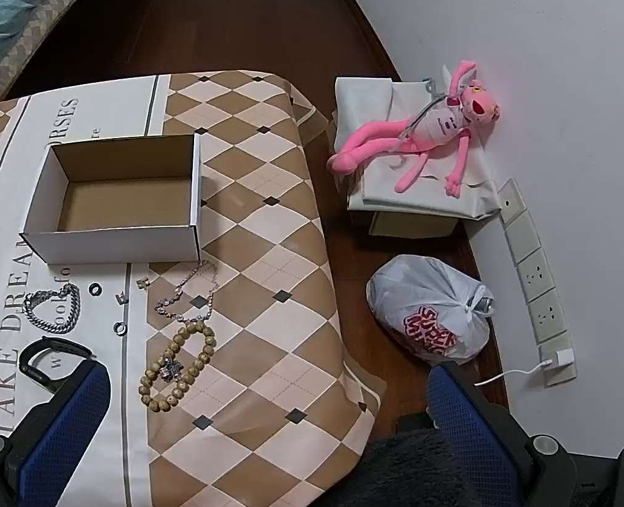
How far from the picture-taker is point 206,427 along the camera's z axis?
301 millimetres

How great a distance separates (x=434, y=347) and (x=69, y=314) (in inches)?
24.05

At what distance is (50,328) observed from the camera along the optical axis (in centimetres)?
31.0

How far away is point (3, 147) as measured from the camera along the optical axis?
0.399 meters

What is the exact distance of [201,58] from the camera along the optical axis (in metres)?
1.223

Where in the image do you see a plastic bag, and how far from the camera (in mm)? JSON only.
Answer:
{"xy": [431, 311], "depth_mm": 712}

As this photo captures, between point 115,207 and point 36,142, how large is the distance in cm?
19.4

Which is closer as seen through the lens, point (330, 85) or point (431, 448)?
point (431, 448)

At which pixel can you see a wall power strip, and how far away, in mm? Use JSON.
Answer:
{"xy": [538, 286], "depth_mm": 672}

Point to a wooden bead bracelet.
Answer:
(179,366)

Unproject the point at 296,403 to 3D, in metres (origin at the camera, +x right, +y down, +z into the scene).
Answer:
(-0.012, 0.134, 0.320)

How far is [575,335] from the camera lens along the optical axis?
0.567m

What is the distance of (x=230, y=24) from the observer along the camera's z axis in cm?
137.3

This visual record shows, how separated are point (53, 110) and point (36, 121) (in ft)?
0.102

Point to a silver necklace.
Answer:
[191,294]

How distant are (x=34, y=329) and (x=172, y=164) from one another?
0.240 meters

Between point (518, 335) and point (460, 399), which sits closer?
point (460, 399)

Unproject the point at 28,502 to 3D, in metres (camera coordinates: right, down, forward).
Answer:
(-0.056, 0.052, 0.048)

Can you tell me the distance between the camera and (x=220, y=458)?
0.952ft

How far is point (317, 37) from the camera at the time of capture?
4.664 ft

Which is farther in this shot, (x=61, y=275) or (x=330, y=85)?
(x=330, y=85)

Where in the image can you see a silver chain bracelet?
(54, 307)

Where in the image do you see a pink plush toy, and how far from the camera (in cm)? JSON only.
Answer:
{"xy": [418, 133], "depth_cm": 84.6}
